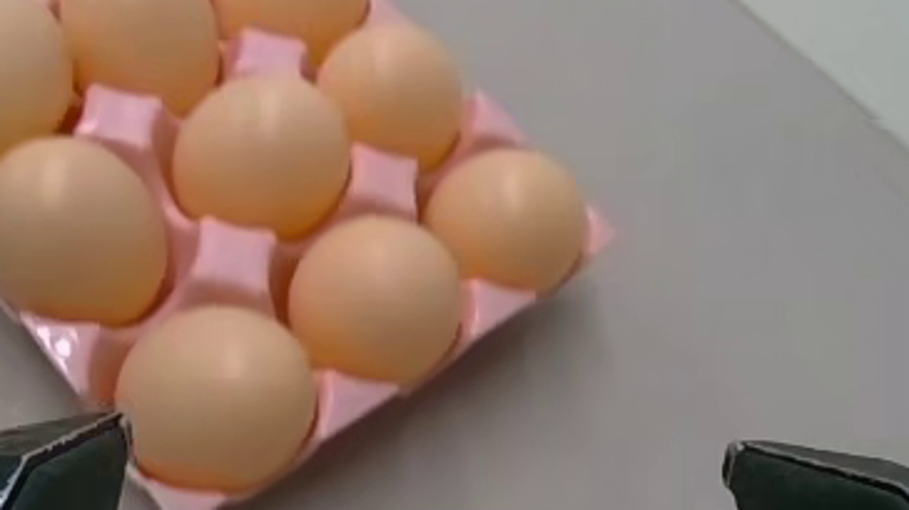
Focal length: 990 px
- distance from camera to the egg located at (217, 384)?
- ~0.196 metres.
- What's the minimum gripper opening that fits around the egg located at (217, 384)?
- ~0.042 metres.
